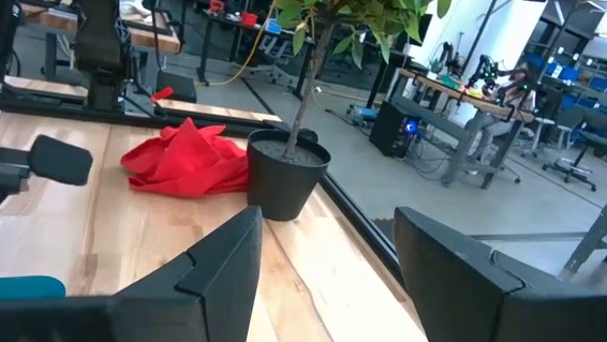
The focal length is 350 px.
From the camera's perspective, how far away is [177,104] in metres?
0.755

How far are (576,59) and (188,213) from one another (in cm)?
614.7

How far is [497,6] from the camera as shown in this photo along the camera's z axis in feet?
13.626

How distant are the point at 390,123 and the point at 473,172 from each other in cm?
96.2

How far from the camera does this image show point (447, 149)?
3.541 meters

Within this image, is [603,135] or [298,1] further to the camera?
[603,135]

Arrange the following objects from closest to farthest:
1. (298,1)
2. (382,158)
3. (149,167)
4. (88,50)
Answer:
(298,1), (149,167), (88,50), (382,158)

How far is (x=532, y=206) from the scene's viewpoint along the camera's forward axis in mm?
3444

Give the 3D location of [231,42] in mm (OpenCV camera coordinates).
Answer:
(-1061, -1888, 5062)

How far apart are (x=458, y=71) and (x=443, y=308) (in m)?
3.819

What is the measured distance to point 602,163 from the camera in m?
5.314

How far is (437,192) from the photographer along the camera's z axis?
3.076 metres

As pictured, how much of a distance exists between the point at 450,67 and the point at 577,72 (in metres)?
2.810

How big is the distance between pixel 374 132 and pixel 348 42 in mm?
3413

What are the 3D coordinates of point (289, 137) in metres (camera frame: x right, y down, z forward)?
(-0.023, -0.053, 0.551)

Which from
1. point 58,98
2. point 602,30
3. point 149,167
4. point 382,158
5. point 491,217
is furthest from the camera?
point 602,30

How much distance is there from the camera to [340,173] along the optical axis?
2.880 m

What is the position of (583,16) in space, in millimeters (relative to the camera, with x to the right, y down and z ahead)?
(3796, -2087, 4597)

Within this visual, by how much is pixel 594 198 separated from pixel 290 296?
5.356 meters

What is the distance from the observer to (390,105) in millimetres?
3530

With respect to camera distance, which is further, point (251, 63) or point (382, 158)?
point (251, 63)

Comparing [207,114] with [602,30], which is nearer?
[207,114]

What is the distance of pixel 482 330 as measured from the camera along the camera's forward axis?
0.219 ft
